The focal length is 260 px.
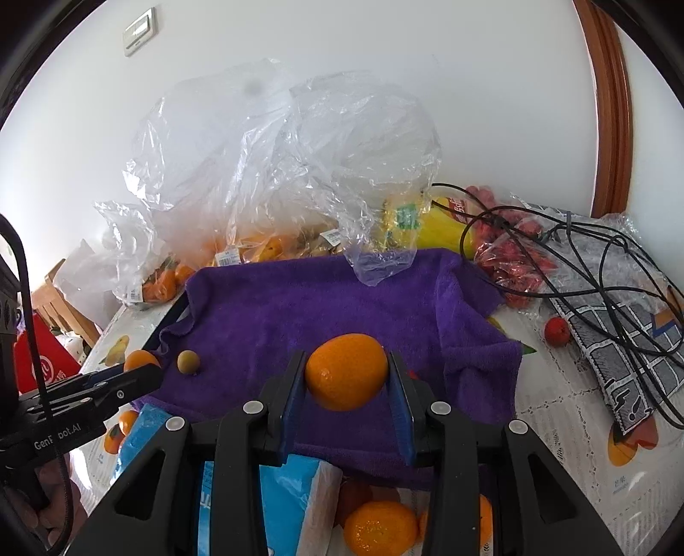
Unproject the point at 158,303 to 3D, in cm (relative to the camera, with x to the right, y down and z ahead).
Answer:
(-31.5, 2.1, 35.9)

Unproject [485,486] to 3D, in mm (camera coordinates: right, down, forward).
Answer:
(77, 108, 101)

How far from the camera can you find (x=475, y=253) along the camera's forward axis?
258 mm

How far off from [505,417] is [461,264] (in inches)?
5.67

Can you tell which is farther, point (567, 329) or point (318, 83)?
point (567, 329)

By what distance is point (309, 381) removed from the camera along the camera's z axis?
10.2cm

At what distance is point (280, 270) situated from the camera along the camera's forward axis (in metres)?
0.308

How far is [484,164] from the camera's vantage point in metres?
0.335

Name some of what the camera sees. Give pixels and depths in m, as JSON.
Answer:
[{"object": "towel", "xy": [325, 308], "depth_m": 0.276}, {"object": "red fruit", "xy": [557, 329], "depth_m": 0.175}]

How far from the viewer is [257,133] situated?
202 mm

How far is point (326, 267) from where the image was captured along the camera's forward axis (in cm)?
29.5

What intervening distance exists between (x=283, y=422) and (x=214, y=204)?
0.278 m

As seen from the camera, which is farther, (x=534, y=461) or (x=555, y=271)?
(x=555, y=271)

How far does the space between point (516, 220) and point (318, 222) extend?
23.9 cm

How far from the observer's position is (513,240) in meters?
0.235

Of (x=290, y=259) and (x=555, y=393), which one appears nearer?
(x=555, y=393)

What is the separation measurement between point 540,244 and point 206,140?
1.207 feet

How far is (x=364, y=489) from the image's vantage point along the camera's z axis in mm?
136
